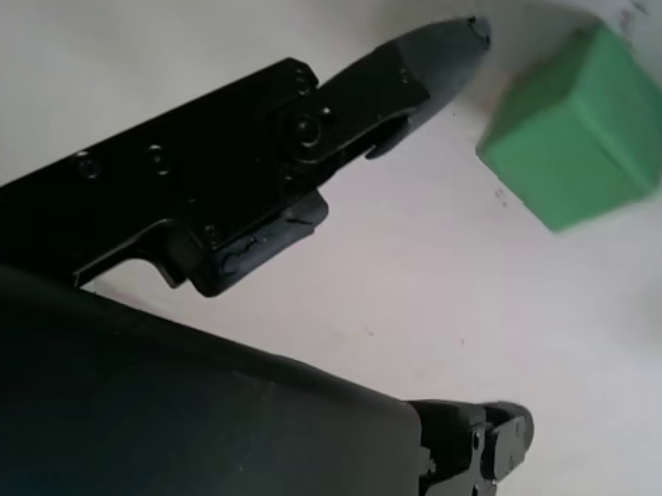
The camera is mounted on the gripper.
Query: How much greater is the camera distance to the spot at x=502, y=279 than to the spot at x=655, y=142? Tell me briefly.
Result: My estimate is 140mm.
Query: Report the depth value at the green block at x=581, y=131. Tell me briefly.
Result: Looks like 181mm.
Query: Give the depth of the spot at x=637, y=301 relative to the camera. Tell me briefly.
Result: It's roughly 288mm from the lens.
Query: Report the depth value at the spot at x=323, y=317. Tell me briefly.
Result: 496mm from the camera.
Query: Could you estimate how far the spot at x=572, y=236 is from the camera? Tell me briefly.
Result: 277mm or so.
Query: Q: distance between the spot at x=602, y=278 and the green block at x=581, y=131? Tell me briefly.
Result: Just about 136mm.
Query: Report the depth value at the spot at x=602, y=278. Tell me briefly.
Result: I'd estimate 287mm.
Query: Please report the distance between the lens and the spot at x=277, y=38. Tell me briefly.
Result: The camera is 283mm from the spot at x=277, y=38.
